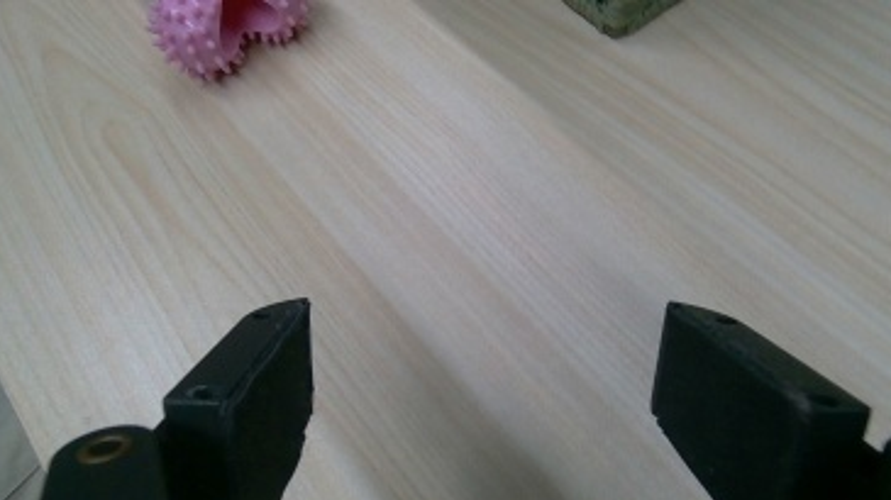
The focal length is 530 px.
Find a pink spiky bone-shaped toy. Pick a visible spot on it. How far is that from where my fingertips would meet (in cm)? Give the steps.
Where the fingertips would meet: at (472, 333), depth ≈ 11.2 cm
Pink spiky bone-shaped toy: at (203, 30), depth ≈ 17.7 cm
Ahead = object depth - fingertip depth = 17.7 - 11.2 = 6.5 cm
Right of the fingertips ≈ -8.5 cm
Down from the fingertips ≈ -9.7 cm
Straight-line distance = sqrt(ahead^2 + right^2 + down^2) = sqrt(6.5^2 + (-8.5)^2 + (-9.7)^2) = 14.4 cm
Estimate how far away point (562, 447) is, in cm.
14.3
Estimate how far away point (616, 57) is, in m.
0.187
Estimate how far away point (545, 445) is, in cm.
14.4
